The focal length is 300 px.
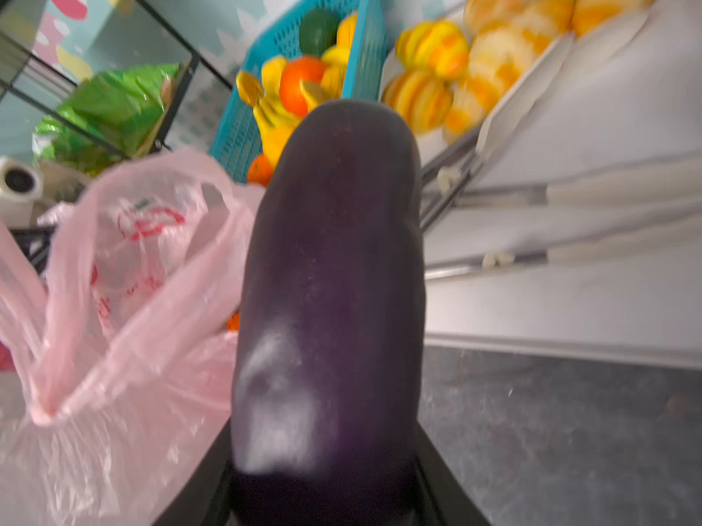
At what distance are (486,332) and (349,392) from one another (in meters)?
0.205

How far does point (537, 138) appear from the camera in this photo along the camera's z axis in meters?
0.268

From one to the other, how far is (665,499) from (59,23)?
0.979 m

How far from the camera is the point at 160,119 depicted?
38.0cm

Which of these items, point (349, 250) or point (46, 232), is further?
point (46, 232)

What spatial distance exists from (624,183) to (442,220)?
0.394 feet

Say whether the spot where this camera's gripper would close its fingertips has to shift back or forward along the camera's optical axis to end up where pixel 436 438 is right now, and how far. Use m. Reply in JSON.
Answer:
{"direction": "forward", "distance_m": 0.137}

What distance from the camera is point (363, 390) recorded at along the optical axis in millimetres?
60

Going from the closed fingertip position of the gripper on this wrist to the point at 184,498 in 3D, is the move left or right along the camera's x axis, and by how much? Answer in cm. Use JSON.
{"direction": "left", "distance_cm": 2.3}

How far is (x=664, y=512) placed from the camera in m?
0.171

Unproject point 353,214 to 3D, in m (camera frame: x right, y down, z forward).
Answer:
(0.000, -0.010, 0.066)

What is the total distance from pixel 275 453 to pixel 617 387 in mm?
221

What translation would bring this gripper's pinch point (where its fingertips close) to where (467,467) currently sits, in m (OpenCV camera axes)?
(0.089, 0.085, 0.122)

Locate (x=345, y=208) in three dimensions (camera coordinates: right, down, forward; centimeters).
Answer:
(-0.2, -1.2, 6.6)

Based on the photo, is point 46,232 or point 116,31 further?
point 116,31

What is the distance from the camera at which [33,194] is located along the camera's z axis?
245 mm

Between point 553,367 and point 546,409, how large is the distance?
25 millimetres

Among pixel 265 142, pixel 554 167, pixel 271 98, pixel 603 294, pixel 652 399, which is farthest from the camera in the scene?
pixel 271 98

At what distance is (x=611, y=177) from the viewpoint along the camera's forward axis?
0.206 m

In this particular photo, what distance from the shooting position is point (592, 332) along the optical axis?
0.206 metres

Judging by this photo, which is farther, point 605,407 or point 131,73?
point 131,73

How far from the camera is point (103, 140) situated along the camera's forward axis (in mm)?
318

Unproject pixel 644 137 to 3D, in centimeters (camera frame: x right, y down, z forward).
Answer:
(20.6, -8.4, 22.8)

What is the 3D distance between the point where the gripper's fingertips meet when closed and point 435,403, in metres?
0.173

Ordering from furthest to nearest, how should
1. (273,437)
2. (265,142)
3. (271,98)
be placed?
(271,98) → (265,142) → (273,437)

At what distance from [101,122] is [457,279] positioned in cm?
45.2

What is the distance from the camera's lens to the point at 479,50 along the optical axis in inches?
11.22
